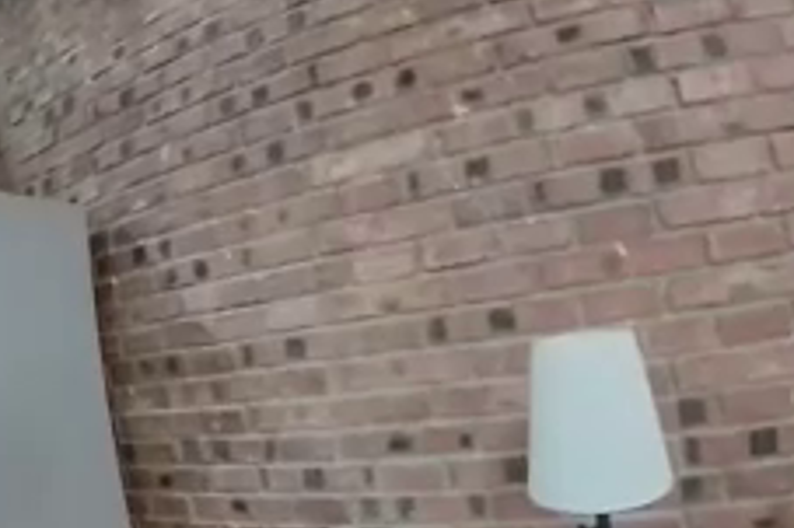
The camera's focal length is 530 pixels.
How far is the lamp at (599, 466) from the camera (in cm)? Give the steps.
Physical span ≈ 14.6 cm
Opposite edges: (529, 466), (669, 466)
Span in pixels = 669 - 529 = 140 px
Depth = focal length × physical span / span in pixels = 530 × 14.6 / 140 = 55.3 cm
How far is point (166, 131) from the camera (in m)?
0.998
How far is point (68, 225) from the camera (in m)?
0.937
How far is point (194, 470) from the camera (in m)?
0.990
